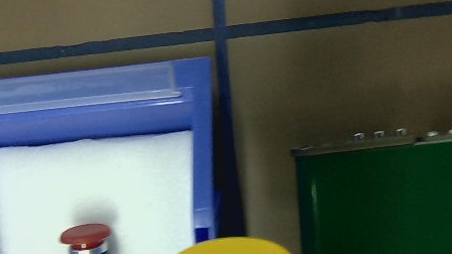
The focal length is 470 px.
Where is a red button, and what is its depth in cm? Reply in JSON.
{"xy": [84, 237], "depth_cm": 34.2}
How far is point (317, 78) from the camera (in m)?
0.383
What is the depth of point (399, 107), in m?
0.383
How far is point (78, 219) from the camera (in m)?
0.376
